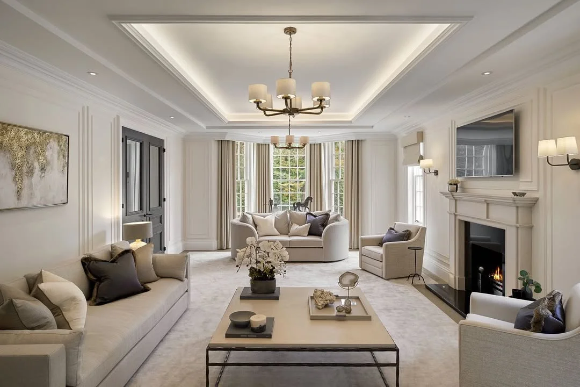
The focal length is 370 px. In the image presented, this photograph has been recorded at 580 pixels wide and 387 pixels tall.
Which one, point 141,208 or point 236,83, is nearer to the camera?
point 236,83

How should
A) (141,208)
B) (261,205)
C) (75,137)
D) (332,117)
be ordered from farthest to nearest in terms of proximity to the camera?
(261,205) → (332,117) → (141,208) → (75,137)

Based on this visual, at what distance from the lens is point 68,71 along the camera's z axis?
336 centimetres

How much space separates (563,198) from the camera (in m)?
3.04

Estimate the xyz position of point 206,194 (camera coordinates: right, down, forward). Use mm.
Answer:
(-1737, 17, 7664)

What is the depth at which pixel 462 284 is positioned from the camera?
476cm

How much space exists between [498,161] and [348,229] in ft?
13.0

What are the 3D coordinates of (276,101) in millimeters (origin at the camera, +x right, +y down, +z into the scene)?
(-200, -1403, 5613)

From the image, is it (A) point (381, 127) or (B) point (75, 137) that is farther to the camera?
(A) point (381, 127)

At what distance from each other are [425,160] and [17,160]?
4989 mm

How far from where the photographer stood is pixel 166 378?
2.63 meters

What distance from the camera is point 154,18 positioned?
7.90 ft

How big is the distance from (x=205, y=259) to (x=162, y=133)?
7.82ft

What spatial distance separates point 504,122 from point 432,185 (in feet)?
6.81

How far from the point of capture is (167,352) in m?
3.04

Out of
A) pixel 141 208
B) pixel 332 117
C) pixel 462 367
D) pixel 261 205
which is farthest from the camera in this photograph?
pixel 261 205

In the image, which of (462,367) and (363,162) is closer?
(462,367)

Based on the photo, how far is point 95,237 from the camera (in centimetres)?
420

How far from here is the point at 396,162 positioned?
25.0 feet

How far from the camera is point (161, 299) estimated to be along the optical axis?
3.23 metres

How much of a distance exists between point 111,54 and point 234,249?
4329 mm

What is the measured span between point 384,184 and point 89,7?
251 inches

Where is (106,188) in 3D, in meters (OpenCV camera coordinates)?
(-2.24, -0.06, 4.48)
